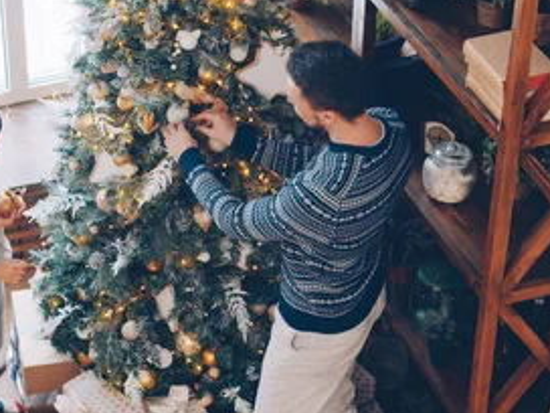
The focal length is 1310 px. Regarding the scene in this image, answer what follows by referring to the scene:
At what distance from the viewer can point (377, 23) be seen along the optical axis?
3.85 metres

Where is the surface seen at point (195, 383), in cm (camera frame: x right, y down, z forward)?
(-23, 51, 379)

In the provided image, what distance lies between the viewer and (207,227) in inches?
140

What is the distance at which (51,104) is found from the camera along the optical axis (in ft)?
15.4

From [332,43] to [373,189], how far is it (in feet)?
1.17

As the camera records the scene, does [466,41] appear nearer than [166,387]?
Yes

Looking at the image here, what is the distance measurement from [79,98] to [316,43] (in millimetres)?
736

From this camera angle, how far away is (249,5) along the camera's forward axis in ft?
10.7

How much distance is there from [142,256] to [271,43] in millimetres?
680

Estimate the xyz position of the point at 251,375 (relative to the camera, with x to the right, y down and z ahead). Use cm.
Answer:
(-7, 48, 377)

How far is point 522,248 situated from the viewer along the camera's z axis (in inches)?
124

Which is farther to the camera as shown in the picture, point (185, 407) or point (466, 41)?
point (185, 407)

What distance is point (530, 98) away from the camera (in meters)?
2.91

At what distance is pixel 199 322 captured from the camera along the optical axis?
144 inches

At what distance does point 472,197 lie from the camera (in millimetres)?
3473

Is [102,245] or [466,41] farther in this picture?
[102,245]

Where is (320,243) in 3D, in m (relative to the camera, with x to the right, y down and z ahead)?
(0.11, 0.09, 3.19)

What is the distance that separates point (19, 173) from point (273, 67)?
1.13 m

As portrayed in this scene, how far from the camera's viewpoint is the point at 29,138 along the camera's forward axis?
468 centimetres

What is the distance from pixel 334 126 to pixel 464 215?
52 centimetres

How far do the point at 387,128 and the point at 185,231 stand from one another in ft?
2.28
